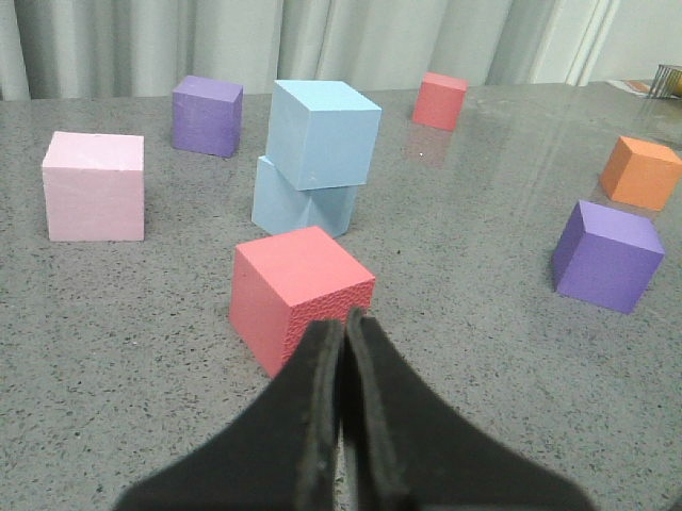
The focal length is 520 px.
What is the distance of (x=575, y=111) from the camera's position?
37.90 inches

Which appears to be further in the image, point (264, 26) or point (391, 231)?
point (264, 26)

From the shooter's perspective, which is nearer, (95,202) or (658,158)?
(95,202)

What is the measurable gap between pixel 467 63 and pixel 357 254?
0.697m

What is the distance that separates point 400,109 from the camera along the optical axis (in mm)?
788

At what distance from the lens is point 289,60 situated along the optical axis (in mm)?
762

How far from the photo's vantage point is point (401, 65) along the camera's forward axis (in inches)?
35.57

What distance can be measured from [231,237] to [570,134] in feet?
2.047

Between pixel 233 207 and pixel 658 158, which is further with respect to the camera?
pixel 658 158

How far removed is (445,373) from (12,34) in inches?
21.80

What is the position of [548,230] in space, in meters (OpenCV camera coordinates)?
(0.208, -0.001, 0.529)

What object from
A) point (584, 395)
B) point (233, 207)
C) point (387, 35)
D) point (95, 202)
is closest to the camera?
point (584, 395)

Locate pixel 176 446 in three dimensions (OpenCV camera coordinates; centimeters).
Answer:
(-8.1, 10.5, 25.7)

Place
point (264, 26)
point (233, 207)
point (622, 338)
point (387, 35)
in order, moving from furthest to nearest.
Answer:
point (387, 35) → point (264, 26) → point (233, 207) → point (622, 338)

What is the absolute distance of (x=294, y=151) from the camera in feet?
1.213

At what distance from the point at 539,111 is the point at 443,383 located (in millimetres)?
724

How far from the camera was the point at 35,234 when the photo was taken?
378 mm

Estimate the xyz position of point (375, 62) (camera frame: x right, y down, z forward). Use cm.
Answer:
(5.8, -28.9, 89.4)

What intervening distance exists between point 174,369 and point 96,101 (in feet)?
1.403

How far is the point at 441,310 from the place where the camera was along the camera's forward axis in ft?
1.270

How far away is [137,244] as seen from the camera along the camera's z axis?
15.34 inches

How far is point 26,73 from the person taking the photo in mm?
585

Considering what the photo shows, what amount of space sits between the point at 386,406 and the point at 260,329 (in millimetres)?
229
